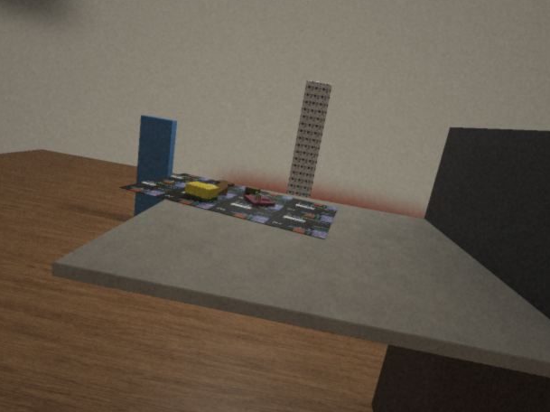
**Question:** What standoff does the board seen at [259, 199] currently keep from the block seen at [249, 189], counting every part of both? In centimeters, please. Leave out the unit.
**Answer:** 3.9

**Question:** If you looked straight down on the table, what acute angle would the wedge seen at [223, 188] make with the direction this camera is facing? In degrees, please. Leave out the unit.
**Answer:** 16

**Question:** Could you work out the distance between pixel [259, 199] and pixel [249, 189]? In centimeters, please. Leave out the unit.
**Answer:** 14.2

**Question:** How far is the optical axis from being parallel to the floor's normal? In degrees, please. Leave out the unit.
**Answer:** 75

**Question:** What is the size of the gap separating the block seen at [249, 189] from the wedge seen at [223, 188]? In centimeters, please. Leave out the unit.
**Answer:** 7.4

